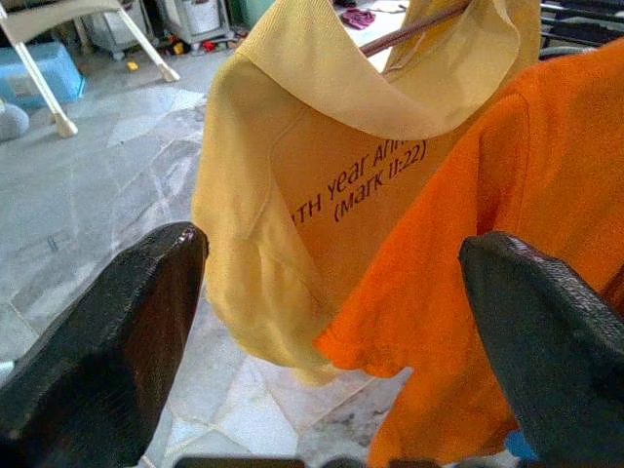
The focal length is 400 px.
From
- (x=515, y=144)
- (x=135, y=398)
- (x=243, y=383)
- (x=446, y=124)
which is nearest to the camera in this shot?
(x=135, y=398)

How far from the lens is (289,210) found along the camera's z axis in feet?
0.947

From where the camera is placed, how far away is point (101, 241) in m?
1.102

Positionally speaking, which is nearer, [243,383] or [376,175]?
[376,175]

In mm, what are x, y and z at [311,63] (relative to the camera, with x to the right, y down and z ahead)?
(0, -88, 210)

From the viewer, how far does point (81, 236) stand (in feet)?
3.657

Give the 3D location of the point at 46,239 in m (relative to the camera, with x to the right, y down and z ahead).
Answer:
(-0.739, 0.026, 1.108)

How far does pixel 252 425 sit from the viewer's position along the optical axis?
0.777 m

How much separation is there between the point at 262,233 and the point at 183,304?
18.4 centimetres

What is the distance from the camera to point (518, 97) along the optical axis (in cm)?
18.5

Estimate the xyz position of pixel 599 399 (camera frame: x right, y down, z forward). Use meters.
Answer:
(0.044, 0.026, 0.061)

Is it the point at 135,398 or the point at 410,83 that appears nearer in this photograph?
the point at 135,398

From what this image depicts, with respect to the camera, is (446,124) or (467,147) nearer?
(467,147)

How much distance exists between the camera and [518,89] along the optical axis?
0.623 feet

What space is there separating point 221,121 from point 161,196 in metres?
1.084

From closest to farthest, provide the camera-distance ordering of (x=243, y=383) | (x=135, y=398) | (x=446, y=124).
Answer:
1. (x=135, y=398)
2. (x=446, y=124)
3. (x=243, y=383)

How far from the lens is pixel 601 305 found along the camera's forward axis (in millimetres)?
64

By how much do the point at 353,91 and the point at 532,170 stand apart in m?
0.101

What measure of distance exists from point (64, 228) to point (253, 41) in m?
1.157

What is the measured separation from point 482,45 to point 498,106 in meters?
0.146

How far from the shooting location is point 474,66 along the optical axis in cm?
30.5

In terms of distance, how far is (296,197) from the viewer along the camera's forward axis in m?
0.291

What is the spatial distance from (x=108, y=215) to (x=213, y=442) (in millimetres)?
733
